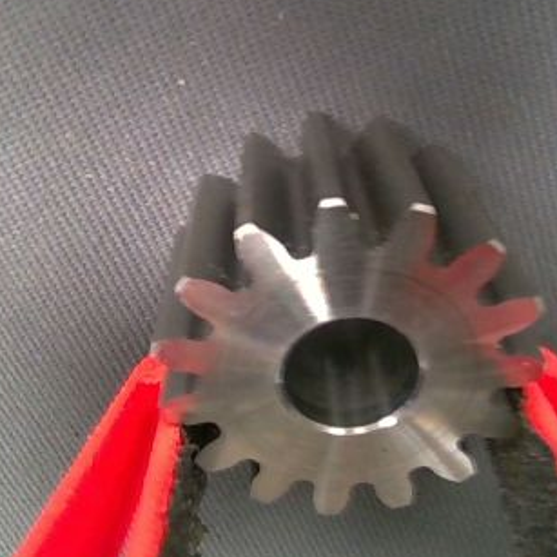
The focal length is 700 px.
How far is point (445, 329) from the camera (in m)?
0.074
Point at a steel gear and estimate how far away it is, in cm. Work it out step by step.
Position in the image: (343, 371)
Endpoints: (271, 499), (436, 170)
Apparent size = sqrt((436 - 271)^2 + (499 - 170)^2) = 368 px
True size ≈ 4.4 cm
Distance from the camera = focal length * true size / apparent size = 700 * 4.4 / 368 = 8.4 cm
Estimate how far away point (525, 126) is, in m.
0.091
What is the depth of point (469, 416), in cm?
7.9
